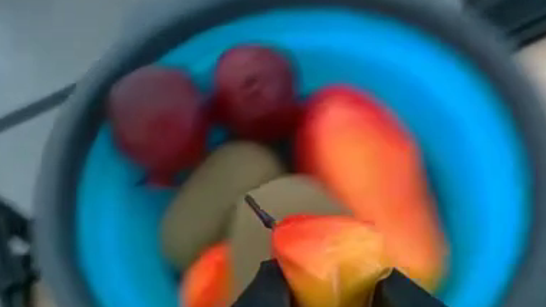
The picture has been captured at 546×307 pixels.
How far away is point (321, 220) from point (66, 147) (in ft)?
0.441

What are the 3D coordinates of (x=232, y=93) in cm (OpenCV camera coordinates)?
(-1.8, -2.5, 20.5)

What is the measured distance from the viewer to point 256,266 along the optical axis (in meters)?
0.163

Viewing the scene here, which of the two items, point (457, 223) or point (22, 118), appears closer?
point (457, 223)

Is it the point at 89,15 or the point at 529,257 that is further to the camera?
the point at 89,15

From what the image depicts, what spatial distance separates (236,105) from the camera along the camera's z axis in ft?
0.676

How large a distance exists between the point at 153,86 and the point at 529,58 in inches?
15.75

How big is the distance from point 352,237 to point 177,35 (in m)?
0.162

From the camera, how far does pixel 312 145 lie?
8.16 inches

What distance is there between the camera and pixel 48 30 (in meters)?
1.911

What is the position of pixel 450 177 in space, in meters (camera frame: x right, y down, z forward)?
(0.078, 0.011, 0.203)

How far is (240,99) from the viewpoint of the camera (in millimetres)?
205

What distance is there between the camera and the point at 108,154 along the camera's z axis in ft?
0.681

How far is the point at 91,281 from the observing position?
0.574 ft

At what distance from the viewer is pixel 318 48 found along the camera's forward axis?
0.780ft

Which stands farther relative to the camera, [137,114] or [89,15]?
[89,15]

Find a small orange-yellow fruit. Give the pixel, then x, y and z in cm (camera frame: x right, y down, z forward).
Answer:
(329, 279), at (1.1, 2.4, 8.8)
